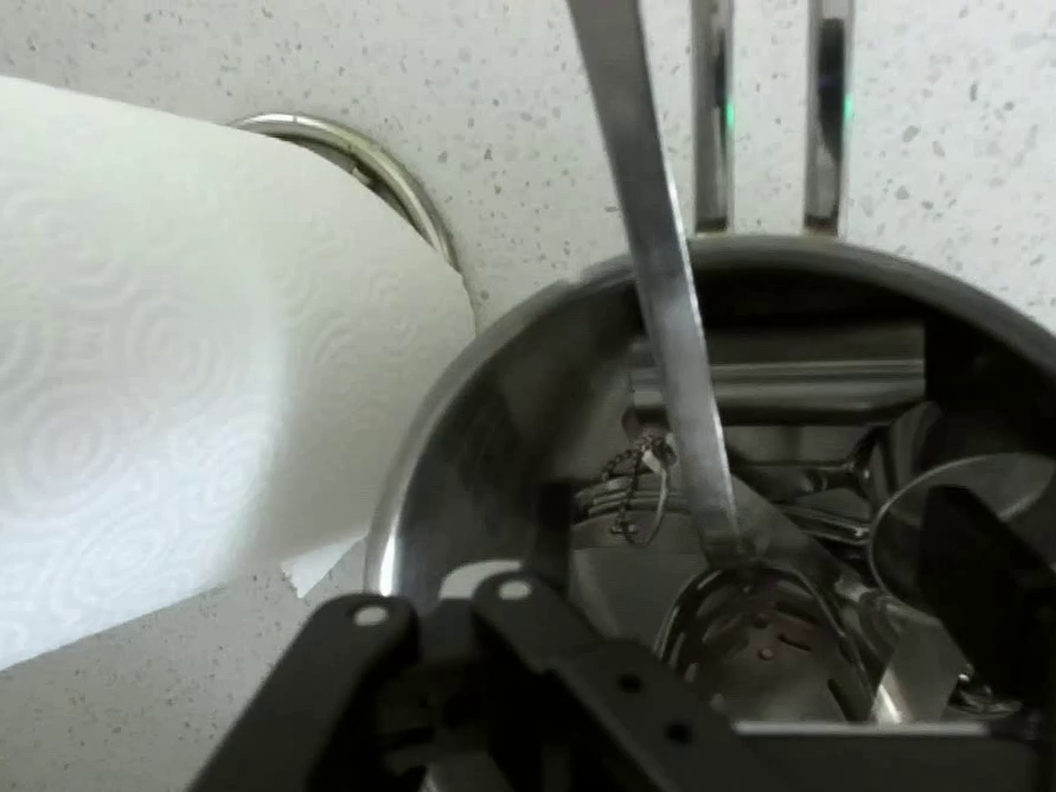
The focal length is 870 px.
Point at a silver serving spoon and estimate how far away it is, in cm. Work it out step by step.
Location: (670, 297)
Endpoints: (635, 282), (690, 270)
Size in the image = √((690 - 635)² + (282 - 270)²) = 56 px
Real size ≈ 1.0 cm
Depth = focal length · real size / size in the image = 870 · 1.0 / 56 = 15.5 cm
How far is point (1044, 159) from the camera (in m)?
0.231
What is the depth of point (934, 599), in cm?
15.9
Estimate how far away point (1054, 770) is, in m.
0.082
